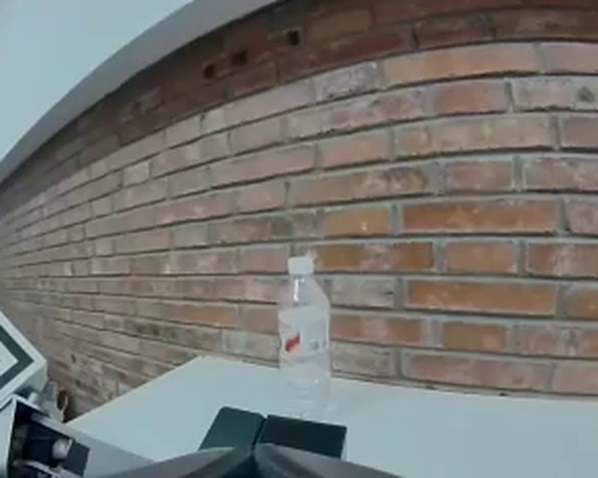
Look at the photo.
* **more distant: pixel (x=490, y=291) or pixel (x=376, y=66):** Pixel (x=376, y=66).
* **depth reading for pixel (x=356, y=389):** 48.0 centimetres.
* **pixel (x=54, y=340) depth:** 105.9 centimetres.
